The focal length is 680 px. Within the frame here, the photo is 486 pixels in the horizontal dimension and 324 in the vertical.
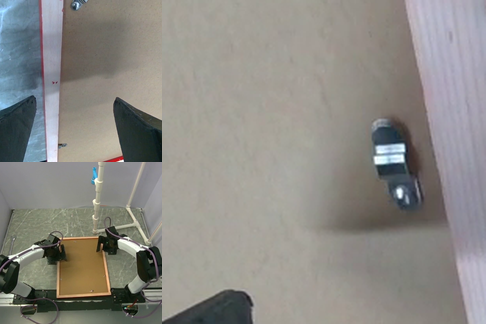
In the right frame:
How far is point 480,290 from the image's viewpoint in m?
0.155

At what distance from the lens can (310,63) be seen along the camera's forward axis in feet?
0.516

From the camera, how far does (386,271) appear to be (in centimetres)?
17.2

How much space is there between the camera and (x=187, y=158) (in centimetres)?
18.2

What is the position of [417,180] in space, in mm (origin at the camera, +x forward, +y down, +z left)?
(158, 4, -22)

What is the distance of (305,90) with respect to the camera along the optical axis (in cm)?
16.1

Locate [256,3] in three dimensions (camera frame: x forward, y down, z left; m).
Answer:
(0.157, -0.034, 0.013)

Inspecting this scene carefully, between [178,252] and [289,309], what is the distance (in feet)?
0.113

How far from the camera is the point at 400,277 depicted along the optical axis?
17.1cm

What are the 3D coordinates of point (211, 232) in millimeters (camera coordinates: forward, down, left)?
(190, 19, 29)

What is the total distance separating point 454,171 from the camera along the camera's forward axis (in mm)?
144

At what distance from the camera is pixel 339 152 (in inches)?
6.44

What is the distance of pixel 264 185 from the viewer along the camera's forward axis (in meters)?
0.176
